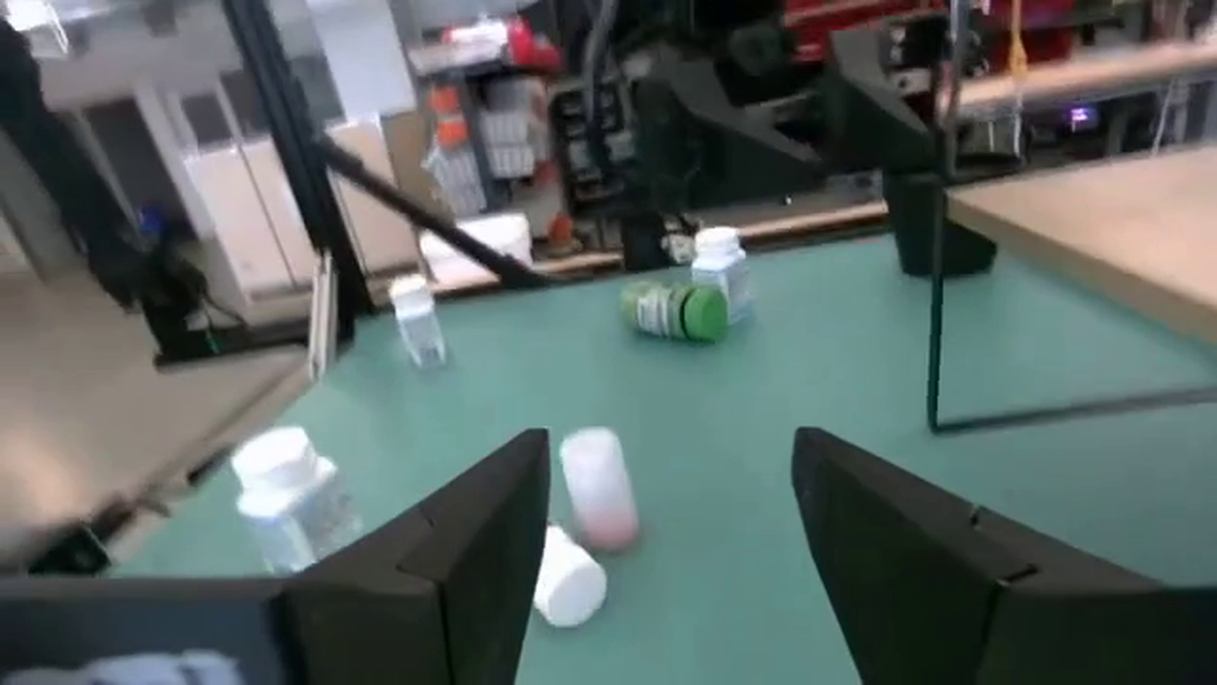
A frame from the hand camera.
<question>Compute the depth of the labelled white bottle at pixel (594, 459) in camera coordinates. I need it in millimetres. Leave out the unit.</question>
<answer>308</answer>
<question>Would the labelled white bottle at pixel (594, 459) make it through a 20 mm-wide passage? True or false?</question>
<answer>False.</answer>
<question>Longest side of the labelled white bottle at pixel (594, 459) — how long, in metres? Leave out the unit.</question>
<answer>0.067</answer>
